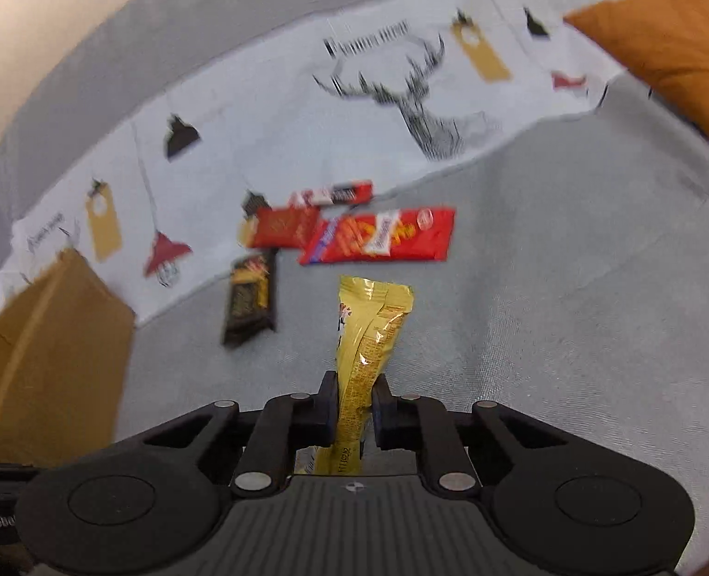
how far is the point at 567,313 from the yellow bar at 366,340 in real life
roughly 14.0 centimetres
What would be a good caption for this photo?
A black robotic gripper holds a wrapped bar above a grey surface where other wrapped snacks lie.
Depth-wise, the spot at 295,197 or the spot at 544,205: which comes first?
the spot at 544,205
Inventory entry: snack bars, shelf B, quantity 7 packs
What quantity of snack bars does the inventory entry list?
The entry lists 7 packs of snack bars.
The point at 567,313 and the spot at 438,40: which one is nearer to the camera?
the point at 567,313
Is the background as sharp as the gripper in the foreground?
No, the background is blurrier.
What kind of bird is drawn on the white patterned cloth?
It's not a bird, it's an antlered deer.
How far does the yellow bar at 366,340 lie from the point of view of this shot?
roughly 12.6 centimetres
